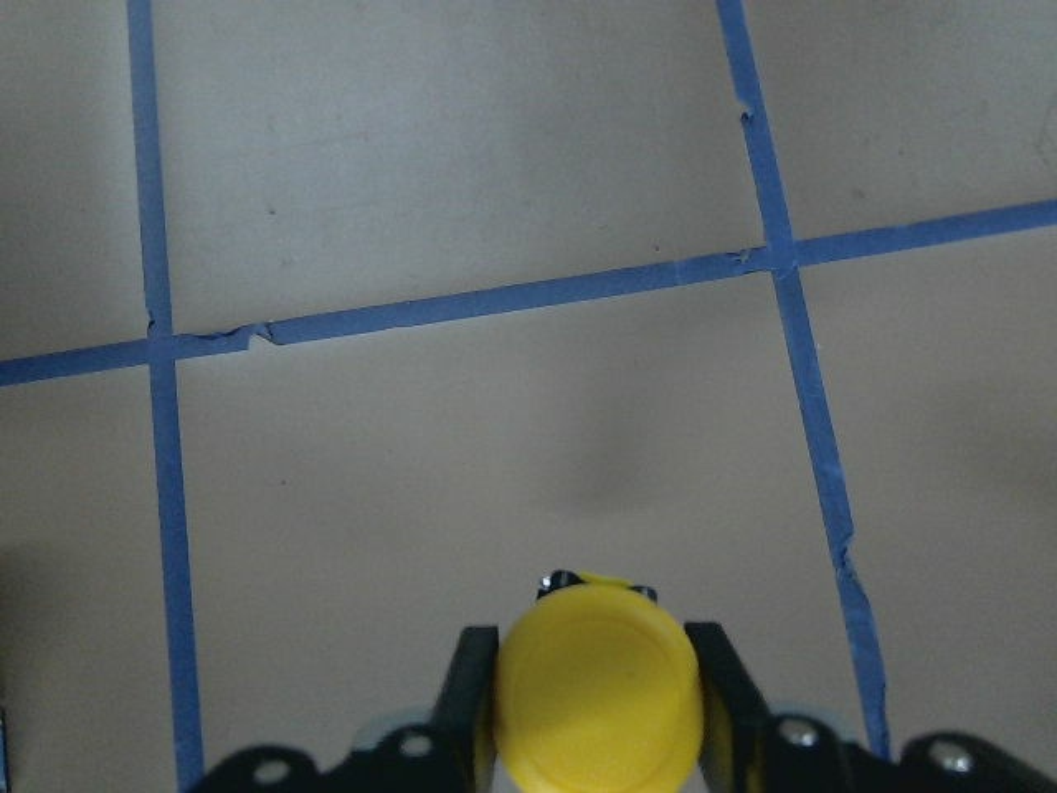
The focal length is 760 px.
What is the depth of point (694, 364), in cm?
28.6
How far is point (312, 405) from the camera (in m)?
0.292
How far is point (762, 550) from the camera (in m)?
0.274
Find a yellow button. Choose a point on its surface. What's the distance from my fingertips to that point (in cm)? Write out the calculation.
Where the fingertips would meet: pixel (589, 678), depth ~ 16.0 cm
Yellow button: pixel (600, 714), depth ~ 13.9 cm
Ahead = object depth - fingertip depth = 13.9 - 16.0 = -2.1 cm
Right of the fingertips ~ 0.0 cm
Down from the fingertips ~ -0.1 cm
Straight-line distance = sqrt(ahead**2 + right**2 + down**2) = sqrt((-2.1)**2 + 0.0**2 + (-0.1)**2) = 2.1 cm
